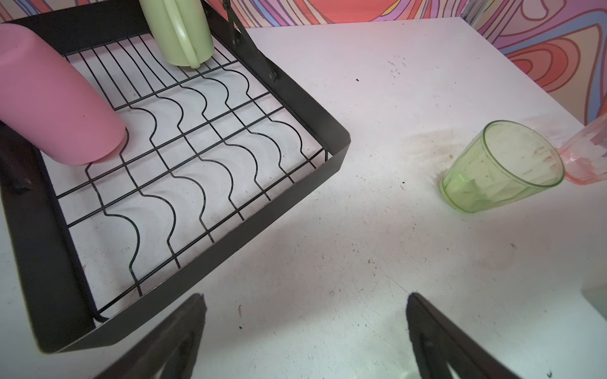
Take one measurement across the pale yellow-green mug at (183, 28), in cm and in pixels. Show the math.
Real size ≈ 7.7 cm
Edges: (154, 39), (206, 20)
Apparent size = √((206 - 154)² + (39 - 20)²) = 55 px
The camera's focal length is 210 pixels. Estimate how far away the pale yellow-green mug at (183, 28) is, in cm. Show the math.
Depth = focal length · real size / apparent size = 210 · 7.7 / 55 = 29.4 cm
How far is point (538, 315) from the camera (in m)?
0.237
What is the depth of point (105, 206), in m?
0.220
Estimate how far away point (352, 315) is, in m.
0.219
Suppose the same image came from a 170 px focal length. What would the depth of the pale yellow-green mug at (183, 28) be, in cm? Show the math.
Depth = focal length · real size / apparent size = 170 · 7.7 / 55 = 23.8 cm
